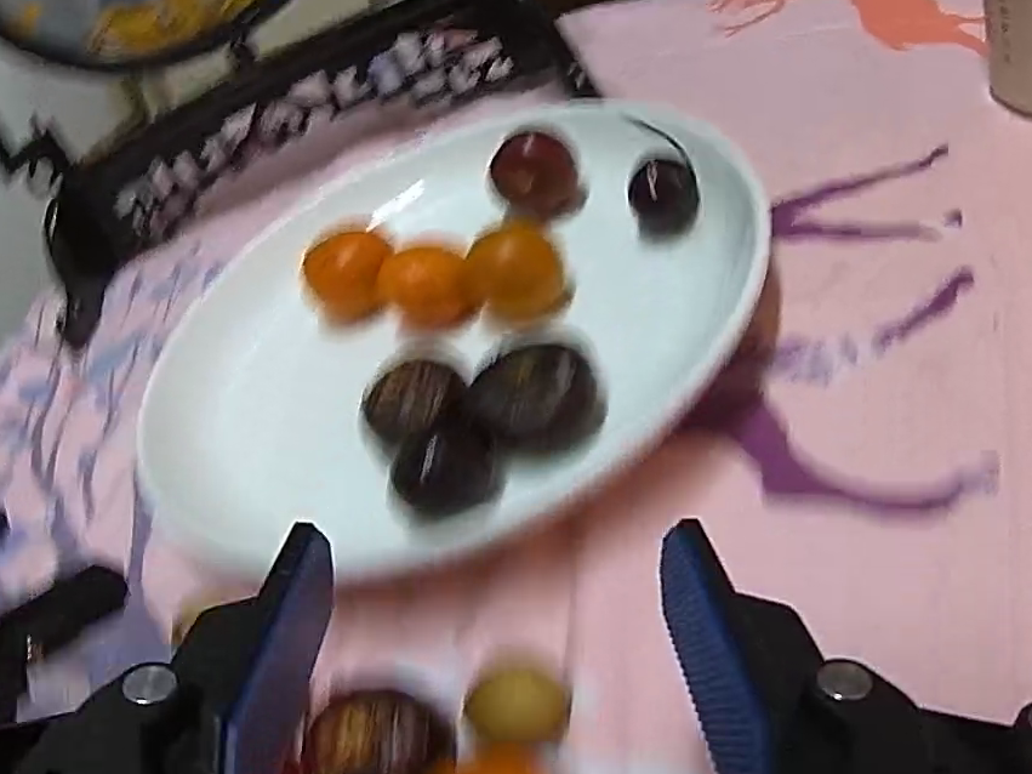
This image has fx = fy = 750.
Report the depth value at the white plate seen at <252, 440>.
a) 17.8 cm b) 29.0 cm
b) 29.0 cm
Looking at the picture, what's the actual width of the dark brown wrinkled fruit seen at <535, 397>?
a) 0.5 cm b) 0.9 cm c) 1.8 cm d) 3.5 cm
d) 3.5 cm
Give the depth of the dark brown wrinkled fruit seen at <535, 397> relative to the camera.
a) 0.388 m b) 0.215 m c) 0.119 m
b) 0.215 m
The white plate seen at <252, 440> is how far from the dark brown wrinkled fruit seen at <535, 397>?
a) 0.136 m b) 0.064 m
a) 0.136 m
